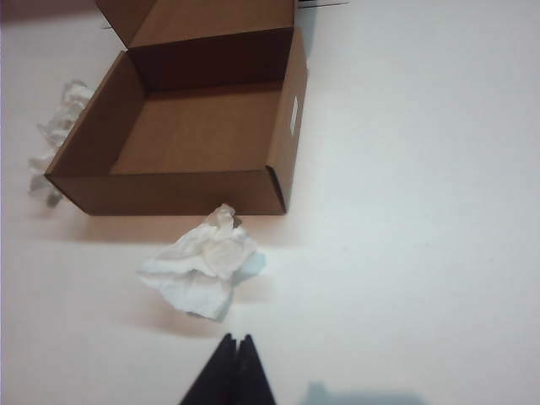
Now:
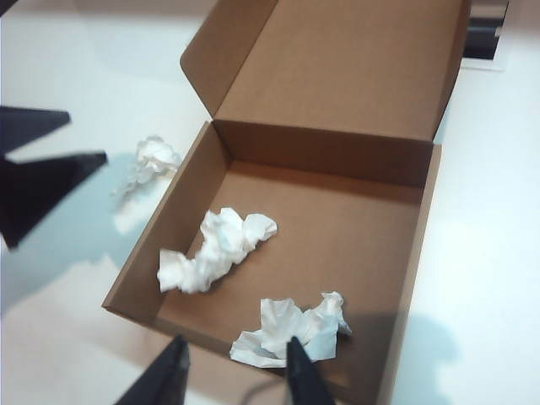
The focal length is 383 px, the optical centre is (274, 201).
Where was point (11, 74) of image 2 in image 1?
out of view
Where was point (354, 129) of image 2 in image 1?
[238, 31]
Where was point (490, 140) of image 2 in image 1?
[342, 42]
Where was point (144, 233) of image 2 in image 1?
[75, 125]
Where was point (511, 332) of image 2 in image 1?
[365, 143]
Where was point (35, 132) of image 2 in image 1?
out of view
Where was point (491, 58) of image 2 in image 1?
out of view
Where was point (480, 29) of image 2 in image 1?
out of view
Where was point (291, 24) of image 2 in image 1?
out of view
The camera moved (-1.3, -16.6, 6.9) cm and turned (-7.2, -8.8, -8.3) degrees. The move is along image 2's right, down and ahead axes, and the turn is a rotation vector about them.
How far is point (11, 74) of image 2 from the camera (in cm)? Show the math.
In image 1: out of view, so can't triangulate
Depth by eye ≈ 64.1 cm
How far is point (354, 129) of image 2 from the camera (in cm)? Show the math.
In image 1: (238, 31)
Lens distortion: small
Without the rotation = (238, 31) rotated by (7.2, 8.8, 8.3) degrees = (327, -30)
Shift in y = -30 − 129 = -159 px
Pixels from centre = -30 − 201 = -231 px
Depth = (focal length × move down − pixels from centre × move ahead) ÷ shift = (383 × (-16.6) − (-231) × 6.9) ÷ (-159) = (-6357.8 − (-1593.9)) ÷ (-159) = -4763.9 ÷ (-159) = 30.0 cm
